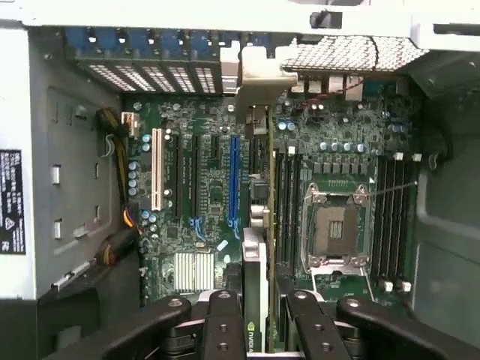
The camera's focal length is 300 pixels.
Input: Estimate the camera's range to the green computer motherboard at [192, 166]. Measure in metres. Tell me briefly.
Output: About 0.325 m.
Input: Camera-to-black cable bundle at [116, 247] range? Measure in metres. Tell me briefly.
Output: About 0.263 m from the camera.
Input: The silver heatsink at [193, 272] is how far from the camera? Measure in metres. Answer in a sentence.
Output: It's roughly 0.330 m from the lens.
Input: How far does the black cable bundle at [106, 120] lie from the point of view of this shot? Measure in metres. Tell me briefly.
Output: Maybe 0.253 m.
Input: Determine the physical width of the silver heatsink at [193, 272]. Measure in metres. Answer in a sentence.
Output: I'd put it at 0.044 m.
